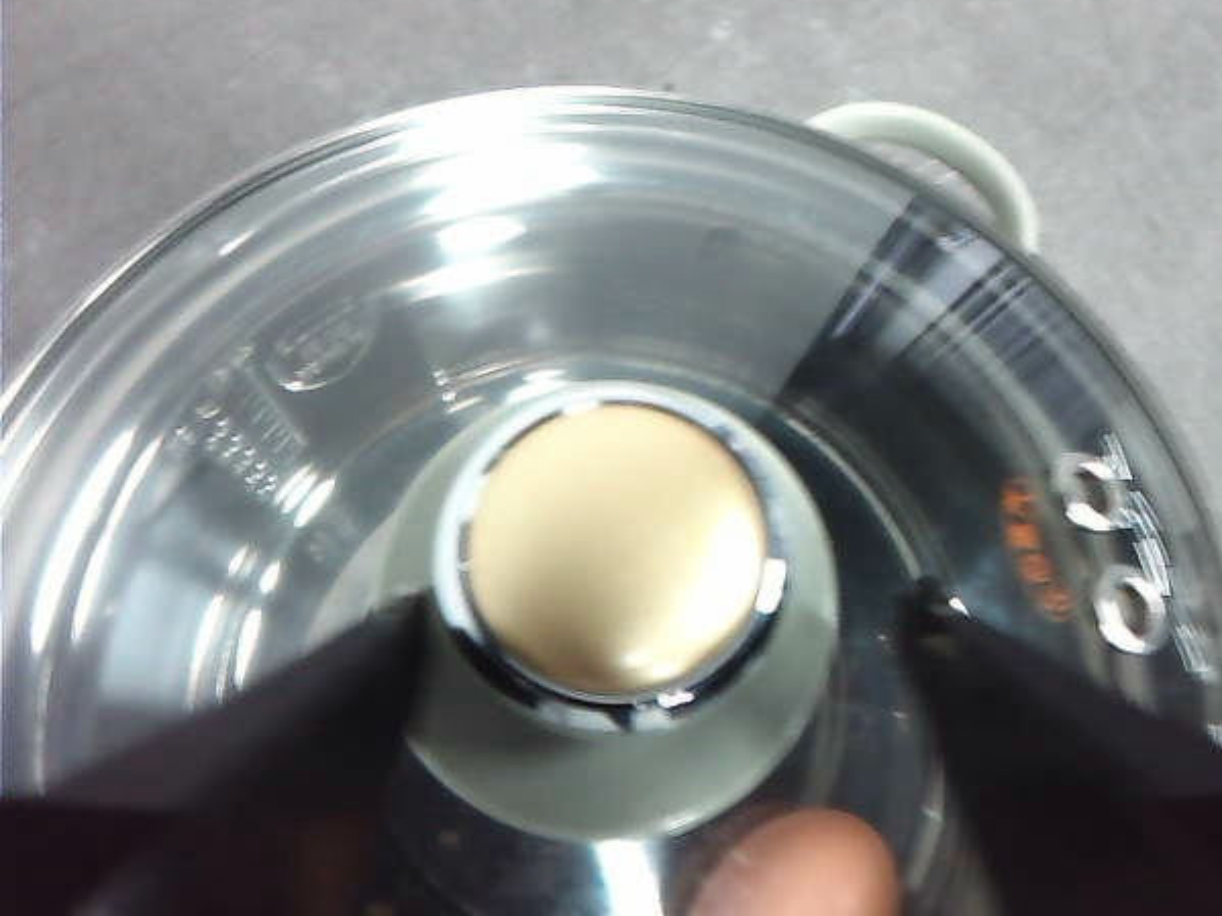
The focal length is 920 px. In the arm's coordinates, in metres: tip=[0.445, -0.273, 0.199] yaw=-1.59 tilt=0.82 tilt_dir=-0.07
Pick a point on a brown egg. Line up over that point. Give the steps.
Brown egg: pixel (812, 859)
Going straight down, the gripper lands at: (667, 614)
Error right in the picture: about 0.038 m
Error up in the picture: about -0.029 m
Picture right, in the arm's axes = (cos(yaw), sin(yaw)) = (cos(-1.59), sin(-1.59)) = (-0.019, -1.000)
Picture up, in the arm's axes = (-sin(yaw), cos(yaw)) = (1.000, -0.019)
Move = error right * picture right + error up * picture up = 0.038 * (-0.019, -1.000) + (-0.029) * (1.000, -0.019) = (-0.030, -0.037) m
Goal = tip + move = (0.445, -0.273) + (-0.030, -0.037) = (0.415, -0.310) m
Distance to move = sqrt((-0.030)^2 + (-0.037)^2) = 0.048 m
Lined up already (within 0.02 m)? 0.048 >= 0.02, so no
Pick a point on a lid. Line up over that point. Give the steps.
Lid: pixel (696, 353)
Going straight down, the gripper lands at: (667, 614)
Error right in the picture: about 0.012 m
Error up in the picture: about 0.093 m
Picture right, in the arm's axes = (cos(yaw), sin(yaw)) = (cos(-1.59), sin(-1.59)) = (-0.019, -1.000)
Picture up, in the arm's axes = (-sin(yaw), cos(yaw)) = (1.000, -0.019)
Move = error right * picture right + error up * picture up = 0.012 * (-0.019, -1.000) + 0.093 * (1.000, -0.019) = (0.093, -0.014) m
Goal = tip + move = (0.445, -0.273) + (0.093, -0.014) = (0.538, -0.287) m
Distance to move = sqrt(0.093^2 + (-0.014)^2) = 0.094 m
Lined up already (within 0.02 m)? 0.094 >= 0.02, so no
